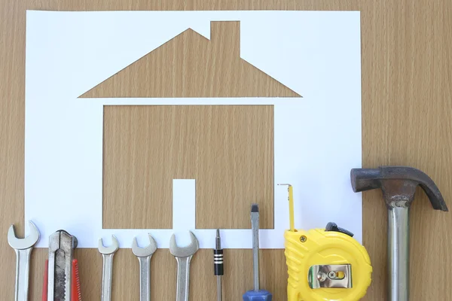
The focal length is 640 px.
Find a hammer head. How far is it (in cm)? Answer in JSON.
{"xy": [397, 185], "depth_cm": 55.9}
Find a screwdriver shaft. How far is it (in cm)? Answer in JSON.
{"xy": [255, 244], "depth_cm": 56.2}
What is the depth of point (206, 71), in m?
0.581
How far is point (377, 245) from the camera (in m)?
0.575
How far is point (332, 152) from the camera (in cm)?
57.9
